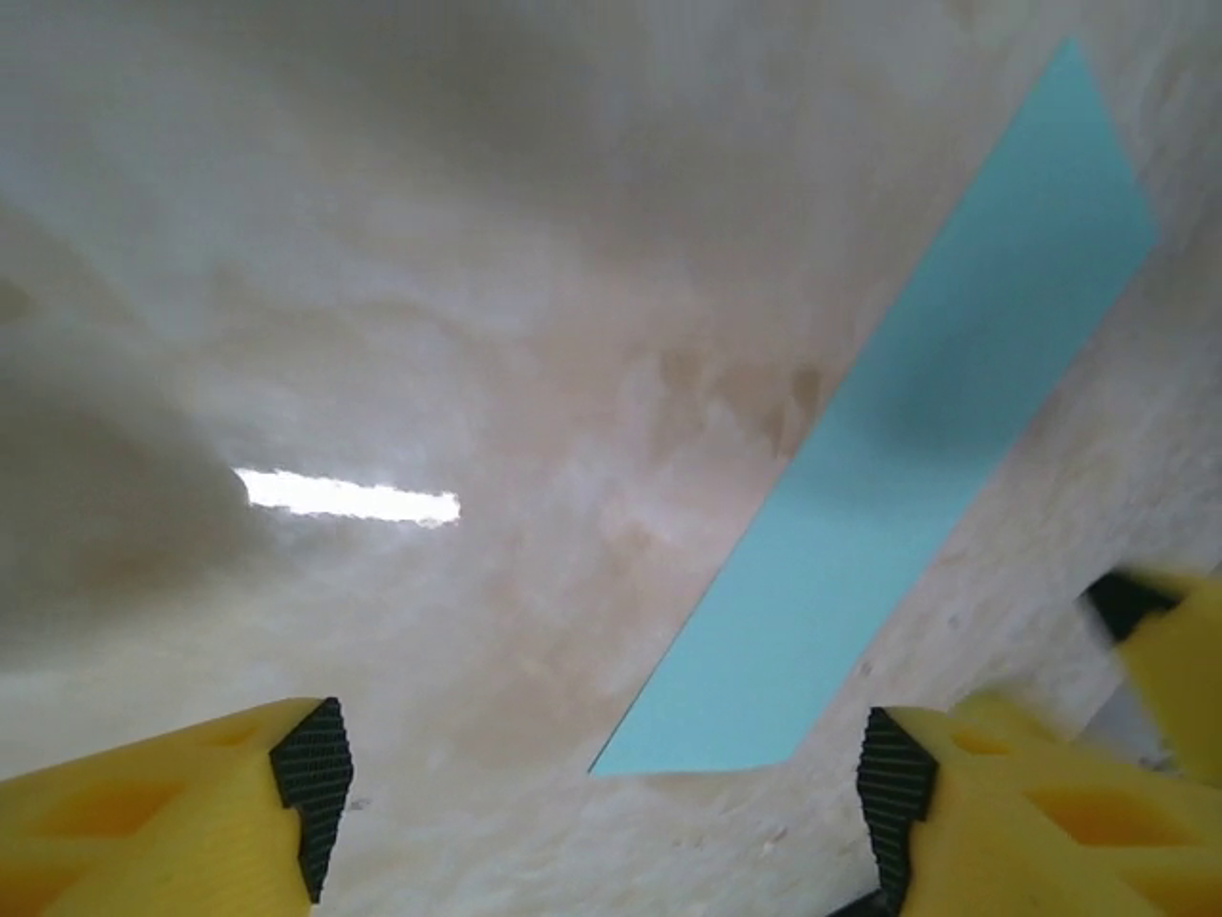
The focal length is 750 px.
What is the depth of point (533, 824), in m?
0.18
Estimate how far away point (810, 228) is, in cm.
13.1
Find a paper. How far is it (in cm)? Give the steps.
Position in the image: (917, 478)
Edges: (696, 771), (1114, 133)
Span in pixels = √((1114 − 696)² + (771 − 133)²) = 763 px
Actual span ≈ 19.6 cm
Distance from the camera = focal length × actual span / span in pixels = 750 × 19.6 / 763 = 19.3 cm
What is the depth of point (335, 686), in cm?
12.4
